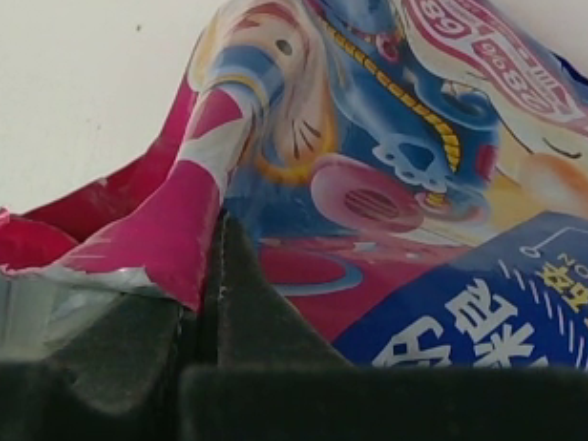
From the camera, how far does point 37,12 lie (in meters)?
0.564

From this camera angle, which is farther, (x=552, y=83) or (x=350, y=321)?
(x=552, y=83)

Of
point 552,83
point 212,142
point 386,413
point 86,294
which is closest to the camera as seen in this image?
point 386,413

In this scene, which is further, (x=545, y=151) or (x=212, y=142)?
(x=545, y=151)

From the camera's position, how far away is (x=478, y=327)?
209 millimetres

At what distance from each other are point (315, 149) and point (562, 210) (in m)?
0.131

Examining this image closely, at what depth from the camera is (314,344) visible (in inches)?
3.47

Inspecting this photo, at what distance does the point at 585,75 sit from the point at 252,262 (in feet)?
1.129

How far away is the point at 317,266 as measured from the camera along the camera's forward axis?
0.182m

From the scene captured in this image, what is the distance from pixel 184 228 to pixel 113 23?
0.446 m

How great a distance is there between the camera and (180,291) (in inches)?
4.14

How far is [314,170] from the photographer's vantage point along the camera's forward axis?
0.217 m

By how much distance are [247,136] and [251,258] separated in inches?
2.07

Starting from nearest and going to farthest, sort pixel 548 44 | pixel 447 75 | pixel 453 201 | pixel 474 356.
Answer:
pixel 474 356, pixel 453 201, pixel 447 75, pixel 548 44

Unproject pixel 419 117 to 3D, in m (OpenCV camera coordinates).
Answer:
(0.048, -0.040, 0.288)

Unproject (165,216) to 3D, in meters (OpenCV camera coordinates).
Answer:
(-0.023, -0.001, 0.131)

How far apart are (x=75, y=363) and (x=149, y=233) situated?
48mm

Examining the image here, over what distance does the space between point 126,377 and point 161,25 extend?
47.7 cm

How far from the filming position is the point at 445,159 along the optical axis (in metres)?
0.286

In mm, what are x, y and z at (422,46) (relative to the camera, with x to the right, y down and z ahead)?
(57, -78, 333)

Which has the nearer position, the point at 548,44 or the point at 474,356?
the point at 474,356

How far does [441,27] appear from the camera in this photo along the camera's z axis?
1.175ft

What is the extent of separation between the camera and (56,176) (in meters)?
0.543
